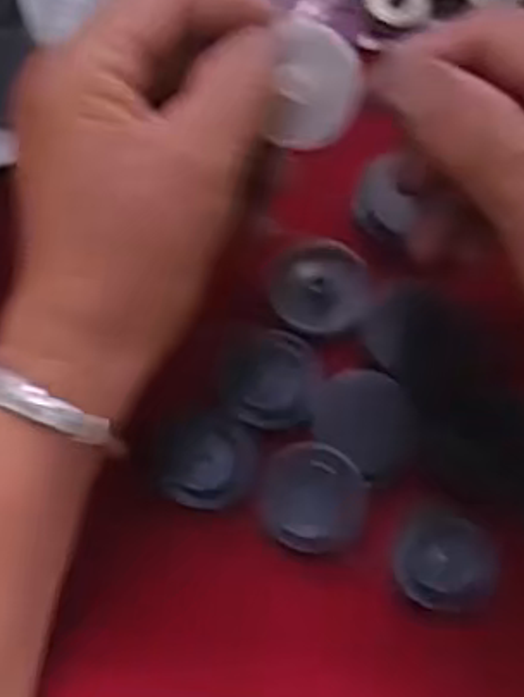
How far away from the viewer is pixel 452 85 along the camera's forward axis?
0.27 meters

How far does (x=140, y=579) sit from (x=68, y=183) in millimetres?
129

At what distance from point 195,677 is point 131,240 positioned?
14.5 cm

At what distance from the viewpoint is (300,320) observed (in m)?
0.35

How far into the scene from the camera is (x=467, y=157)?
0.27 m

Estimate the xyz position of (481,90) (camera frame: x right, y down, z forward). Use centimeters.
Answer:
(5.5, -6.5, 26.7)

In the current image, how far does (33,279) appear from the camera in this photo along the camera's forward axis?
27.0 centimetres

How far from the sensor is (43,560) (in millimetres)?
271

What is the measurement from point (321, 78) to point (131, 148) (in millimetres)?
64

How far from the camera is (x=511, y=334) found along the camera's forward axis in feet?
1.07

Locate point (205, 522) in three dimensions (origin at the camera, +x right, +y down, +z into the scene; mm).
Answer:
(-18, 56, 322)

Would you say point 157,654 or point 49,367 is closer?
point 49,367

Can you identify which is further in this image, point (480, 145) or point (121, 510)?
point (121, 510)

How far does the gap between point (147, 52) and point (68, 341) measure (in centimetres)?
8.1

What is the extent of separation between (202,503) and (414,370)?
8.1cm

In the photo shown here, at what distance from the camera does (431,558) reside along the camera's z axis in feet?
1.02

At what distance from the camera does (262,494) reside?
322 mm

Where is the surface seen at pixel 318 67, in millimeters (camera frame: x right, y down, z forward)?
(15, -78, 296)

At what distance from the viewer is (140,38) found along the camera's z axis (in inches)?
10.94

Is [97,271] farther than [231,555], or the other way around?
[231,555]
